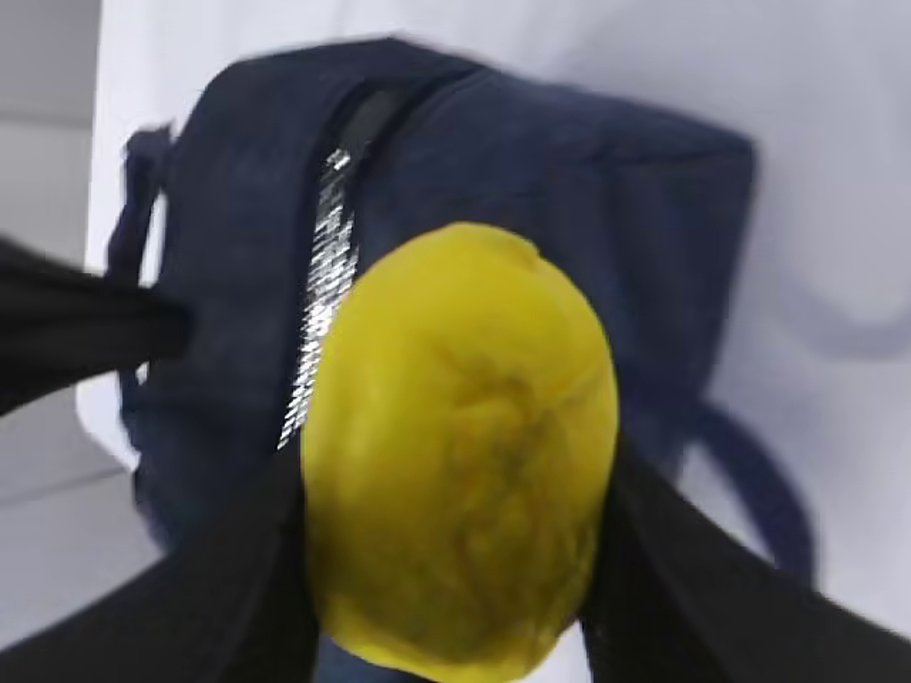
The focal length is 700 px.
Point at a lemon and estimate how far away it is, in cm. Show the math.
Location: (460, 433)
Opposite edges: (306, 425), (607, 479)
Size in the image = √((607 − 306)² + (479 − 425)²) = 306 px
Actual size ≈ 4.1 cm
Depth = focal length × actual size ÷ size in the image = 700 × 4.1 ÷ 306 = 9.4 cm
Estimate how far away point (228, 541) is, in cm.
7.9
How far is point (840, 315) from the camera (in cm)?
26.4
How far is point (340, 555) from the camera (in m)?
0.090
